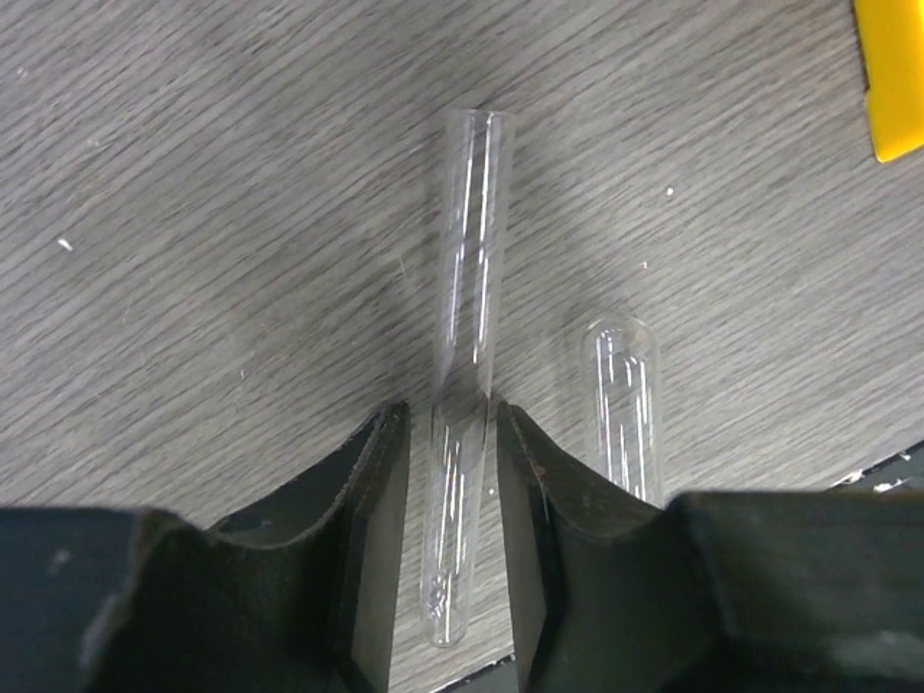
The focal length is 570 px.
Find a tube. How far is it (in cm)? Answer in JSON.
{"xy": [480, 136], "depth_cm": 13.0}
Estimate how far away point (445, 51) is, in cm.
12.4
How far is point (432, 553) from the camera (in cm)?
16.7
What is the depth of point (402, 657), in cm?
18.1
